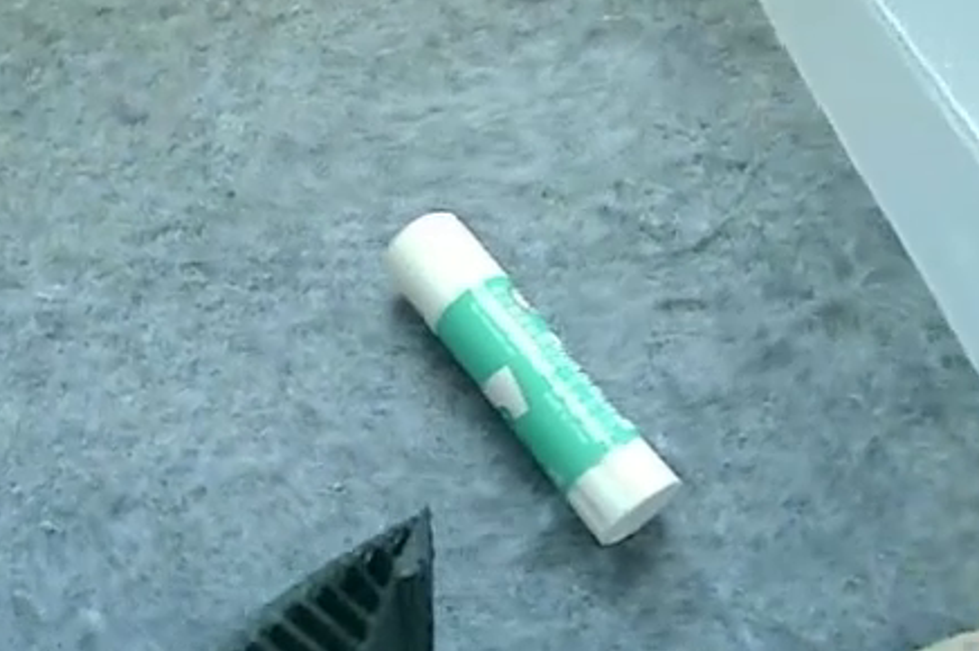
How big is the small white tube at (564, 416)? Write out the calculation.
Physical span ≈ 8.0 cm
Endpoints: (411, 225), (648, 522)
Apparent span = sqrt((648 - 411)^2 + (522 - 225)^2) = 380 px
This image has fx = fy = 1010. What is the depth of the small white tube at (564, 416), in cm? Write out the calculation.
Depth = focal length * physical span / apparent span = 1010 * 8.0 / 380 = 21.3 cm
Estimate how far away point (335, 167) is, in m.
0.254
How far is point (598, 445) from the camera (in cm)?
19.7
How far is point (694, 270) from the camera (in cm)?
23.3
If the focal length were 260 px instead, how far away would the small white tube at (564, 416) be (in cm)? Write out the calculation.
Depth = focal length * physical span / apparent span = 260 * 8.0 / 380 = 5.5 cm
